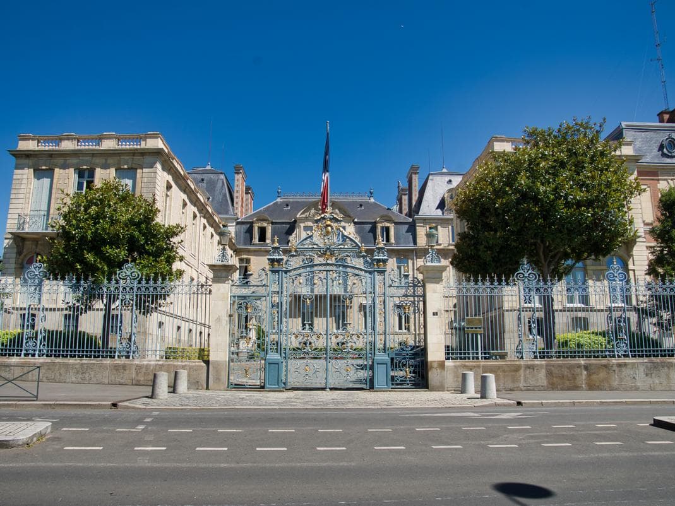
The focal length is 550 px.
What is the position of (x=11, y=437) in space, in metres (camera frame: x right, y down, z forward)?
(-4.29, 2.43, 7.20)

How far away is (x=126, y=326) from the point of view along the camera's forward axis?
22.5m

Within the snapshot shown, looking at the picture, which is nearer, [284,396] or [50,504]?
[50,504]

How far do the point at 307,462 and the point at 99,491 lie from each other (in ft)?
7.88

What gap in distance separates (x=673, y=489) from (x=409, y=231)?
4472cm

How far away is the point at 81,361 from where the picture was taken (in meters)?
15.6

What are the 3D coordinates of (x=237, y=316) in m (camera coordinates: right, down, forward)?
(-2.87, 1.82, 15.81)

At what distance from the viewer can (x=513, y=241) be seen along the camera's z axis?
76.0ft

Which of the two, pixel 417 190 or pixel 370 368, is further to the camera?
pixel 417 190

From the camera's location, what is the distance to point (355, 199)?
5388 centimetres

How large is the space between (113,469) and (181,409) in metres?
5.64

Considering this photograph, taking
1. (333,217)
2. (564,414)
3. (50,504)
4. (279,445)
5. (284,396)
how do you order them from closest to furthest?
(50,504) → (279,445) → (564,414) → (284,396) → (333,217)

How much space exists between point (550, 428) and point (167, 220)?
995 inches

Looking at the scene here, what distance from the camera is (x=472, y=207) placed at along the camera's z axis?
24.0m

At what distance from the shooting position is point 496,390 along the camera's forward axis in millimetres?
15529

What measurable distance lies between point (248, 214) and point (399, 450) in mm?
45294

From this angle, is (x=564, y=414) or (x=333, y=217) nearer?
(x=564, y=414)

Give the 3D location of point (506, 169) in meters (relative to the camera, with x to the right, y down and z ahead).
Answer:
(7.01, -3.48, 23.09)

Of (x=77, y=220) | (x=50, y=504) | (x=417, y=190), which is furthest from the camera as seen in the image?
(x=417, y=190)

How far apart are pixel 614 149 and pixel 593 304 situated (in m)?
9.97

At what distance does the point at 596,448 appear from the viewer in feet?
24.9

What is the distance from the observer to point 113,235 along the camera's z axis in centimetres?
2158

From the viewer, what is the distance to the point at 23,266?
2856 centimetres
